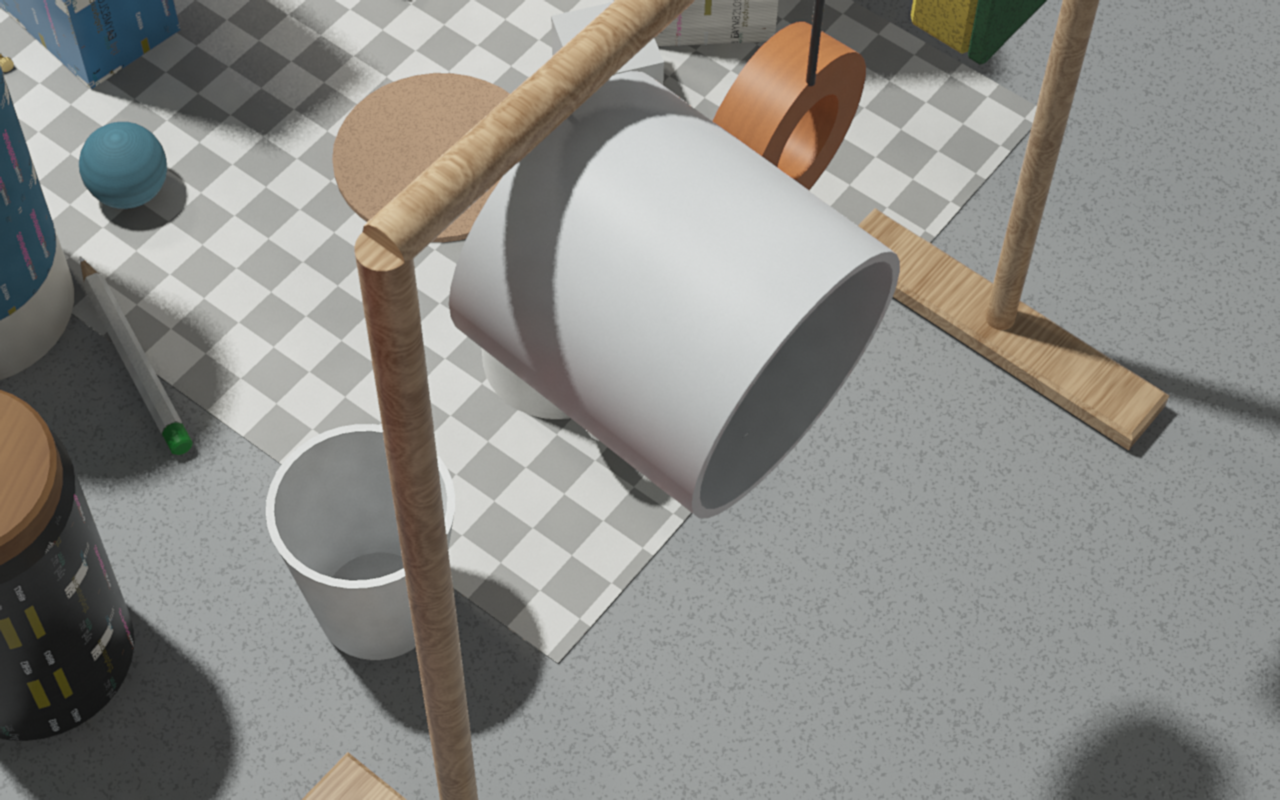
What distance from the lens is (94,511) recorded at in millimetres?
985

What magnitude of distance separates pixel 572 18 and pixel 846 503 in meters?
0.269

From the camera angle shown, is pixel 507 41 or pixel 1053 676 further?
pixel 507 41

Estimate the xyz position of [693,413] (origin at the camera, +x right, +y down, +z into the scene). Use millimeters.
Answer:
(13, 3, 540)

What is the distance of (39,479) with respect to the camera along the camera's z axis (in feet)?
2.686

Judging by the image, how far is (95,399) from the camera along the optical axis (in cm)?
101.5

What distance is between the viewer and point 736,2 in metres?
1.103

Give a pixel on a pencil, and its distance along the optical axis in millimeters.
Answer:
[135,360], 1013 millimeters

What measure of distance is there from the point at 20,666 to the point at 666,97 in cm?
41.9

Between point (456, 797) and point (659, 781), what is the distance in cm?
16.1

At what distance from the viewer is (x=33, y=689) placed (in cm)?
88.6

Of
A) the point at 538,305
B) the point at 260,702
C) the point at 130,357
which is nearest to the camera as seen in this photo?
the point at 538,305

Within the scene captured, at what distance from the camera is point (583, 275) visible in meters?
0.547

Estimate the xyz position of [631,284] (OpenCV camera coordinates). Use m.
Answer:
(-0.002, -0.027, 0.543)

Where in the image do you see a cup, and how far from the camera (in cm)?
[347, 539], 95.7 cm

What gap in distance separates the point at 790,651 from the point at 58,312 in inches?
14.04

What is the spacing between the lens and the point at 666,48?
3.694 ft

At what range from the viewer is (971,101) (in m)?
1.111

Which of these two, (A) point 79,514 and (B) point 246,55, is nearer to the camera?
(A) point 79,514
